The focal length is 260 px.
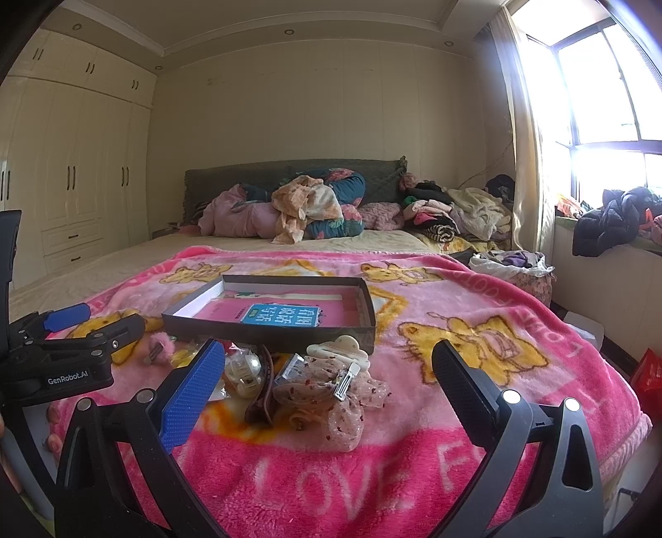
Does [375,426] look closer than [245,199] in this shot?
Yes

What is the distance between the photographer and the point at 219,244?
52.93 inches

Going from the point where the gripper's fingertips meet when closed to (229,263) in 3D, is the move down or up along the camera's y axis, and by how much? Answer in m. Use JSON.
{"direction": "up", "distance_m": 0.063}

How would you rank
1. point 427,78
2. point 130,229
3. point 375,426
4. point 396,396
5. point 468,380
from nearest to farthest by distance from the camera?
point 468,380, point 375,426, point 396,396, point 427,78, point 130,229

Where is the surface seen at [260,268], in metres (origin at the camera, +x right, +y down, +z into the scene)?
(-0.196, -0.009, 0.714)

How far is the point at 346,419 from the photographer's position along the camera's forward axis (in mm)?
186

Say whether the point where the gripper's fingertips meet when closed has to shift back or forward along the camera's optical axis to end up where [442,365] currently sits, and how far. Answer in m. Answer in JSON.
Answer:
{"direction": "back", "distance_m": 0.034}

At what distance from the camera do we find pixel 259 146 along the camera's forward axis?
7.463ft

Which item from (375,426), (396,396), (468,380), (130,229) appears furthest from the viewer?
(130,229)

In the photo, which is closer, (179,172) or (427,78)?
(427,78)

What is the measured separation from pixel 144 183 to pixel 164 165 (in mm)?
362

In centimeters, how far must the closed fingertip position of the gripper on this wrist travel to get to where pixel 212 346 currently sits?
6.0

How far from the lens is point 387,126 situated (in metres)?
2.179

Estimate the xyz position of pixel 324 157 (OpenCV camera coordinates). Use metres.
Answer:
(-0.043, -1.108, 2.285)

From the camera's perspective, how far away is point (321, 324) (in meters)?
0.386

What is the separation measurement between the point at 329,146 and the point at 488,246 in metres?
1.686

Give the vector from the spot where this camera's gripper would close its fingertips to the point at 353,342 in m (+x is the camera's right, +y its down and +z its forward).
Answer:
(0.027, 0.044, 0.151)

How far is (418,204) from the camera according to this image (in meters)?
1.689

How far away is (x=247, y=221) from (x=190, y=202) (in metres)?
1.219

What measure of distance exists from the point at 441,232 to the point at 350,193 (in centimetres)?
66.9

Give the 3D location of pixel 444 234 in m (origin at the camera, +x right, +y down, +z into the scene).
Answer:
(0.790, -0.254, 1.595)

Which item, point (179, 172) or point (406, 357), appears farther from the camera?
point (179, 172)

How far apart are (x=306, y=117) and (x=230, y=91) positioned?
38.11 inches

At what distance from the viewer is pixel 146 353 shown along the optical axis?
270mm

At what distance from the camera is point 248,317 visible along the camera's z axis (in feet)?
1.310

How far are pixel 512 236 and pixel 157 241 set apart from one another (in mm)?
2562

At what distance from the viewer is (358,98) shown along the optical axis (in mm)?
2117
